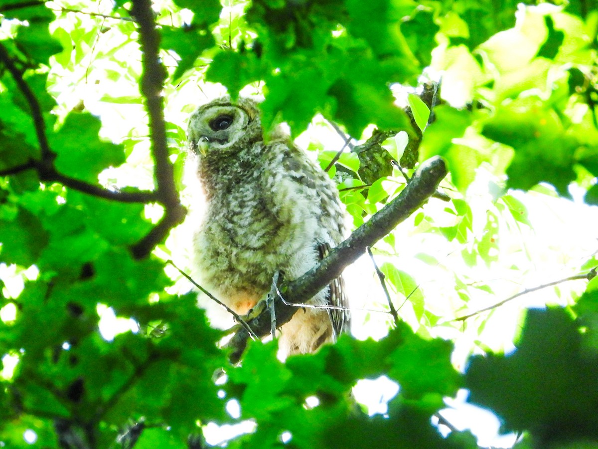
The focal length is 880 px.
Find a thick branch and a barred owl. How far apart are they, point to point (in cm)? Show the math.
Thick branch: at (347, 252), depth ≈ 103.6 cm
Barred owl: at (263, 219), depth ≈ 128.0 cm
Gap across the image ≈ 11.6 cm
Depth gap = 128.0 - 103.6 = 24.4 cm
Distance = √(gap across the image² + depth gap²) = √(11.6² + 24.4²) = 27.0 cm
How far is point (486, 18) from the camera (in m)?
0.668
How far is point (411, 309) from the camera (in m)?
1.112
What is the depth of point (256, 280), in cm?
128.4
